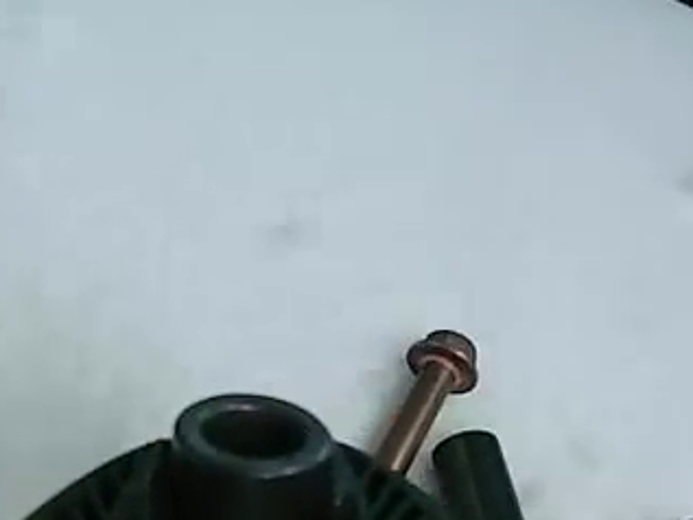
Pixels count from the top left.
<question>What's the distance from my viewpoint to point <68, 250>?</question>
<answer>11.3 in</answer>
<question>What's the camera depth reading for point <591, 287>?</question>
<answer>12.1 in</answer>
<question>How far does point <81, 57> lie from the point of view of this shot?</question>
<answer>13.7 in</answer>
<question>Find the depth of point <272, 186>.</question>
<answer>12.5 in</answer>
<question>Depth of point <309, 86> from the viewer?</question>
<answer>14.0 in</answer>
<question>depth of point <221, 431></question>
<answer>4.9 in</answer>
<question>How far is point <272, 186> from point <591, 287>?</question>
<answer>4.1 in</answer>
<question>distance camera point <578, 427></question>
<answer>10.7 in</answer>
